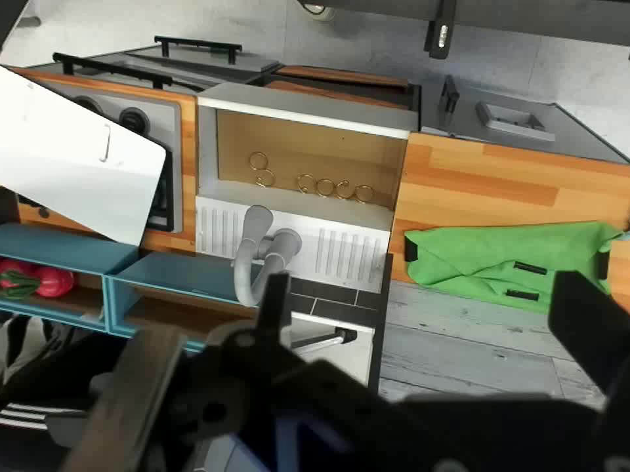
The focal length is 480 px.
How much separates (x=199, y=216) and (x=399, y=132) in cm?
36.5

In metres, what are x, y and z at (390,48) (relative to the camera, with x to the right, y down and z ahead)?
(0.195, -0.482, 1.225)

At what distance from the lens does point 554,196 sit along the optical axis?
67.1 centimetres

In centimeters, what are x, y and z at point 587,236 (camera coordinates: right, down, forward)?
(40.0, 0.0, 68.4)

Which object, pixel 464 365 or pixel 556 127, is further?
pixel 556 127

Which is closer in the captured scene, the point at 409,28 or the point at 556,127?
the point at 556,127

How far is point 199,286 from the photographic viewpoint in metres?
0.778

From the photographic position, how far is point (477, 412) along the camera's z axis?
87 millimetres

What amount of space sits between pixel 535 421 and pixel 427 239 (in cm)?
67.1

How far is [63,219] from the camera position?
0.918 metres

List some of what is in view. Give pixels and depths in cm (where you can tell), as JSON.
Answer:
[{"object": "white sink", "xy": [311, 209], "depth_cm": 82.6}, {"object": "white board", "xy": [65, 158], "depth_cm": 83.2}, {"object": "grey faucet", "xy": [266, 248]}]

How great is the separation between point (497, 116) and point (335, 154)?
308 mm

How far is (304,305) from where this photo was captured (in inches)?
30.39

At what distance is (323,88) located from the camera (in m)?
1.122

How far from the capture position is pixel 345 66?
4.165 ft

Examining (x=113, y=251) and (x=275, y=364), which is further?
(x=113, y=251)

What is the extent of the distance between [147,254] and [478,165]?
1.862ft

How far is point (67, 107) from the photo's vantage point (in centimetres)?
79.2
